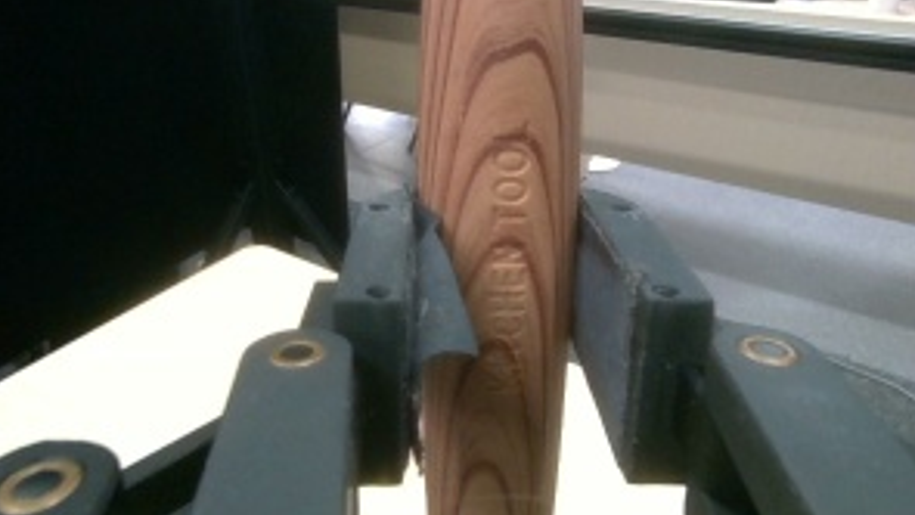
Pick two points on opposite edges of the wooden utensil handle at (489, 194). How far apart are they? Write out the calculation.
Actual size ≈ 2.3 cm
Opposite edges: (421, 193), (576, 196)
Apparent size = √((576 - 421)² + (196 - 193)²) = 155 px
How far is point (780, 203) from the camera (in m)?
2.103
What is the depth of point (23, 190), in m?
1.243
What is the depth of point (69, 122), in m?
1.274
